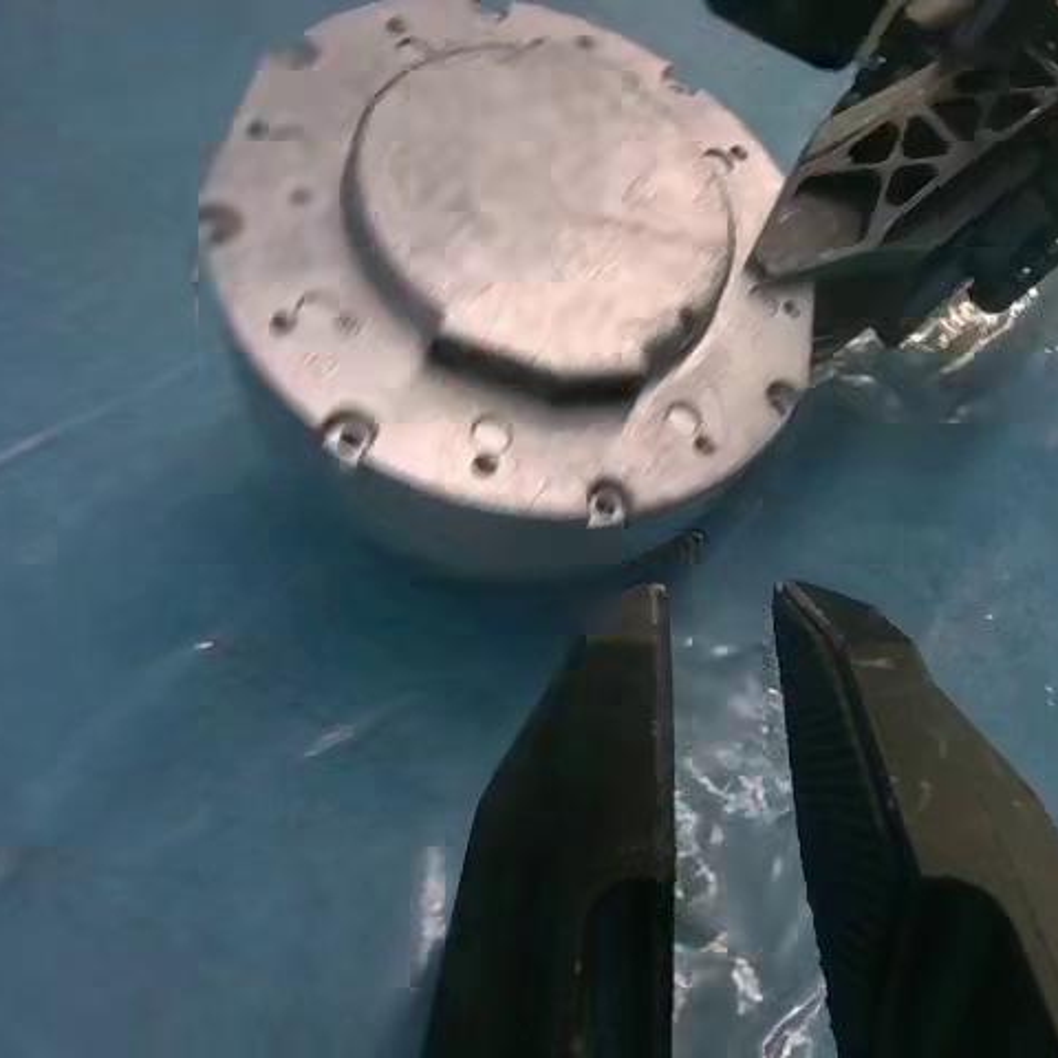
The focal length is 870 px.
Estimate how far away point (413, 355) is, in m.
0.112
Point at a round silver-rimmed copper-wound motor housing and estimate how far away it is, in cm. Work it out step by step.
Position in the image: (481, 225)
Endpoints: (282, 52), (719, 489)
Size in the image = sqrt((719 - 282)^2 + (489 - 52)^2) = 618 px
Physical size ≈ 8.9 cm
Distance = focal length * physical size / size in the image = 870 * 8.9 / 618 = 12.5 cm
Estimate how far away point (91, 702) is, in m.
0.137
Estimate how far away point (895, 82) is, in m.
0.155
